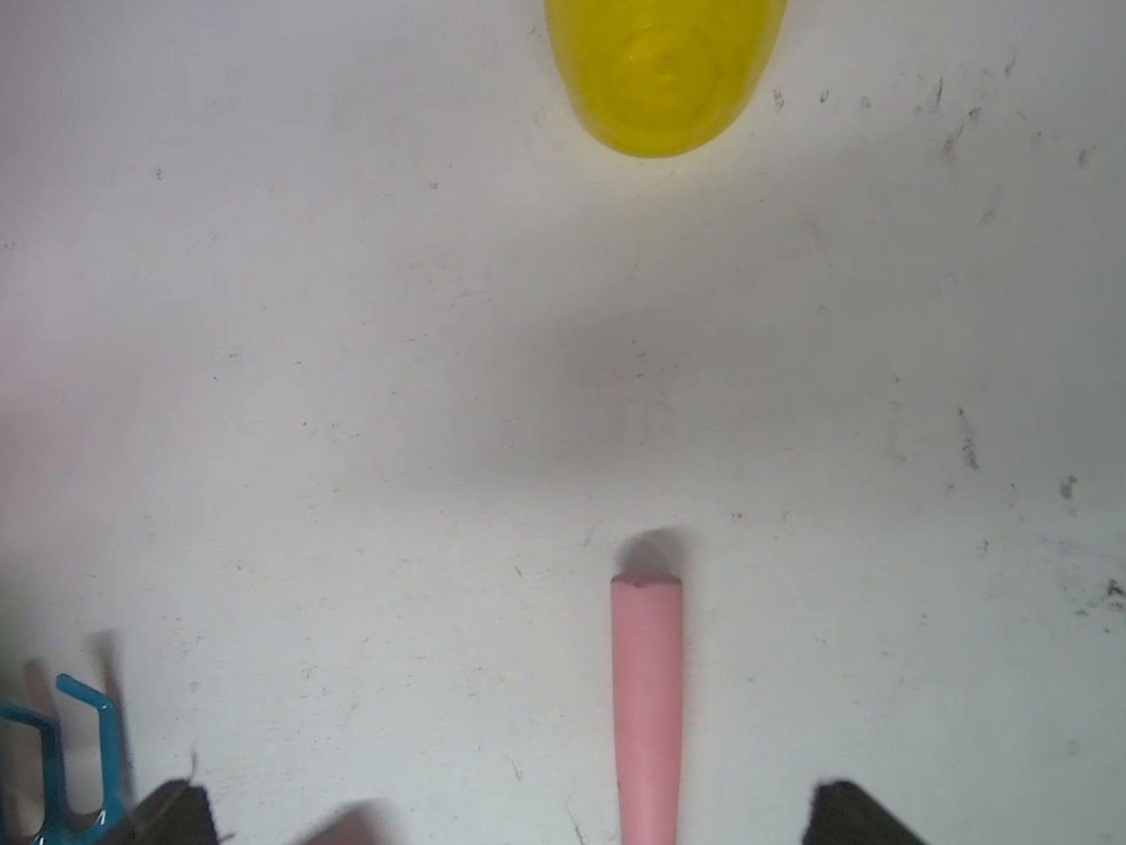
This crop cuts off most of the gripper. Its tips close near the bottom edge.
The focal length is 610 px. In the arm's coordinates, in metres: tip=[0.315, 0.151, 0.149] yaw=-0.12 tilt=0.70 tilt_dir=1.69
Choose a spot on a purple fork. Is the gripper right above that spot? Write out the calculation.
Purple fork: at (645, 735)
Where the gripper would land: (584, 690)
Gap right in the image ≈ 0.021 m
Gap up in the image ≈ -0.011 m
Image right, in the arm's axes = (cos(yaw), sin(yaw)) = (cos(-0.12), sin(-0.12)) = (0.993, -0.120)
Image up, in the arm's axes = (-sin(yaw), cos(yaw)) = (0.120, 0.993)
Move = gap right × image right + gap up × image up = 0.021 × (0.993, -0.120) + (-0.011) × (0.120, 0.993) = (0.020, -0.013) m
Goal = tip + move = (0.315, 0.151) + (0.020, -0.013) = (0.335, 0.138) m
Length of the move = √(0.020² + (-0.013)²) = 0.024 m
Lined up (within 0.02 m)? 0.024 ≥ 0.02, so no
